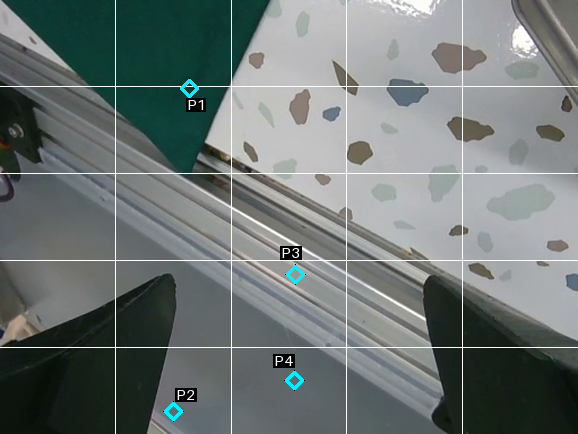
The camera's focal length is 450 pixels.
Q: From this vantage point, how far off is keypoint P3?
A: ~31.2 centimetres
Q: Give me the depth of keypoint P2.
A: ~64.9 centimetres
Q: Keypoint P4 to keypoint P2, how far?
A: ~34.6 centimetres
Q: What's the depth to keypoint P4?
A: ~38.8 centimetres
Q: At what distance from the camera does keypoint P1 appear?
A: ~27.5 centimetres
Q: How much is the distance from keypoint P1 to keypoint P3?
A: ~14.0 centimetres
